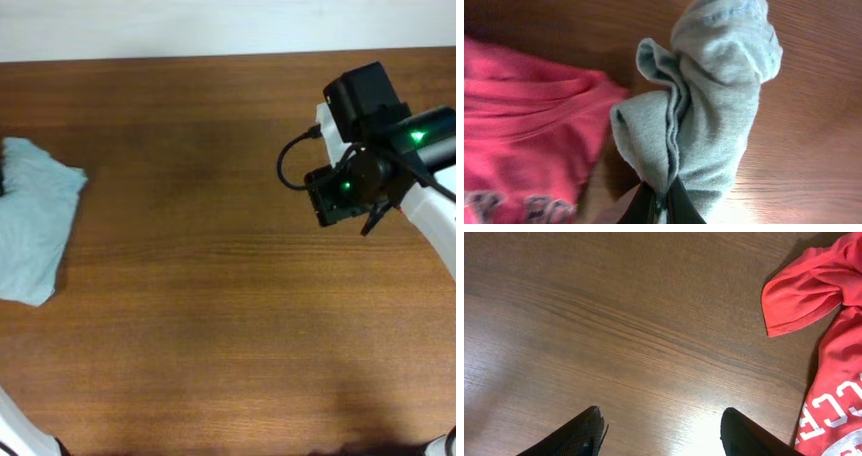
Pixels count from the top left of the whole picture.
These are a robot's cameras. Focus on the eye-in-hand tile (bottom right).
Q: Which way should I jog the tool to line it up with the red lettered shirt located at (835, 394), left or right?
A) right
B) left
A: A
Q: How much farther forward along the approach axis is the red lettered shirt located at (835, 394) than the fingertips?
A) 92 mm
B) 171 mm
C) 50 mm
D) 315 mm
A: B
